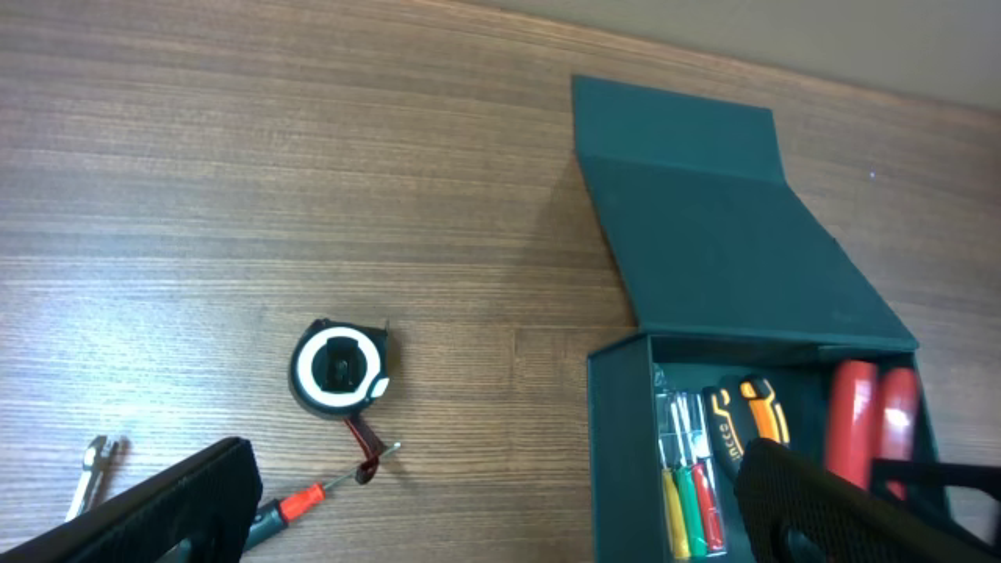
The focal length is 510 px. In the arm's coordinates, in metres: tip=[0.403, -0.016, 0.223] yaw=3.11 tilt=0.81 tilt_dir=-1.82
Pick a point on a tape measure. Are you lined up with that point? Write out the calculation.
Tape measure: at (338, 380)
Going straight down, the gripper lands at: (416, 456)
Error right in the image ≈ -0.047 m
Error up in the image ≈ 0.040 m
Image right, in the arm's axes = (cos(yaw), sin(yaw)) = (cos(3.11), sin(3.11)) = (-1.000, 0.032)
Image up, in the arm's axes = (-sin(yaw), cos(yaw)) = (-0.032, -1.000)
Move = error right * image right + error up * image up = -0.047 * (-1.000, 0.032) + 0.040 * (-0.032, -1.000) = (0.046, -0.042) m
Goal = tip + move = (0.403, -0.016) + (0.046, -0.042) = (0.449, -0.058) m
Distance to move = sqrt(0.046^2 + (-0.042)^2) = 0.062 m
Lined up (within 0.02 m)? 0.062 >= 0.02, so no
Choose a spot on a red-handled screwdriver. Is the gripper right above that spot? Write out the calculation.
Red-handled screwdriver: at (279, 513)
Going straight down, the gripper lands at: (416, 456)
Error right in the image ≈ -0.073 m
Error up in the image ≈ -0.031 m
Image right, in the arm's axes = (cos(yaw), sin(yaw)) = (cos(3.11), sin(3.11)) = (-1.000, 0.032)
Image up, in the arm's axes = (-sin(yaw), cos(yaw)) = (-0.032, -1.000)
Move = error right * image right + error up * image up = -0.073 * (-1.000, 0.032) + (-0.031) * (-0.032, -1.000) = (0.074, 0.029) m
Goal = tip + move = (0.403, -0.016) + (0.074, 0.029) = (0.477, 0.013) m
Distance to move = sqrt(0.074^2 + 0.029^2) = 0.079 m
Lined up (within 0.02 m)? 0.079 >= 0.02, so no
